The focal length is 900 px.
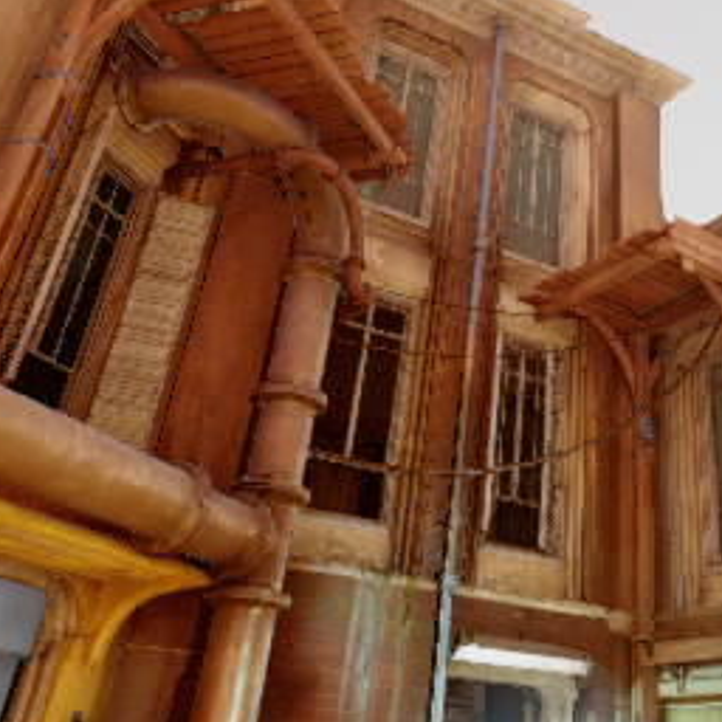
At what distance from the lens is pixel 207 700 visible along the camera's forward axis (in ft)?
27.4

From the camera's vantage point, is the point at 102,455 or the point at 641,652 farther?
the point at 641,652

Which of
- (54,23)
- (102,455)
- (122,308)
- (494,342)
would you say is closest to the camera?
(102,455)

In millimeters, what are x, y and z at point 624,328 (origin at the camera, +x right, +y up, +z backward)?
(3593, 444, -11919)

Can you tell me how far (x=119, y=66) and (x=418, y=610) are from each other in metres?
6.19

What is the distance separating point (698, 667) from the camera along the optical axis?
995cm

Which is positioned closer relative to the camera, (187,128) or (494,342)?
(187,128)

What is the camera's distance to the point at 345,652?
9502 mm

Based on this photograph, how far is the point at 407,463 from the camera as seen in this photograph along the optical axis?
34.7ft

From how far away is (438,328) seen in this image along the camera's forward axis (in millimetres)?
11151

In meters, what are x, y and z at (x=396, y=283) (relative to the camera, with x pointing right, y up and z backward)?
(0.49, 1.00, -11.27)

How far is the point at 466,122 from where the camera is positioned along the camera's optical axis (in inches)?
484

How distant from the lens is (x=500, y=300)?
11797mm

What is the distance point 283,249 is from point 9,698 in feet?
15.3

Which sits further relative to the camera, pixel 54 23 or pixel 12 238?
pixel 54 23

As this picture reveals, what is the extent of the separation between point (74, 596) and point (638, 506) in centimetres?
621

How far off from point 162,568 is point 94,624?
2.60ft

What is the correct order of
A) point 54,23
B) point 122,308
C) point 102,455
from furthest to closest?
point 122,308
point 54,23
point 102,455

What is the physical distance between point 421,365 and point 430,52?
15.7 ft

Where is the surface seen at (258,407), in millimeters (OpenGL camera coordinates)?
(-933, -379, -9648)

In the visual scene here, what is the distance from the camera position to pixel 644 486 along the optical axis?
11142 millimetres

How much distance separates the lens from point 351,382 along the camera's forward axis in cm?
1602

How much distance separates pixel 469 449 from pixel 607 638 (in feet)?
8.64
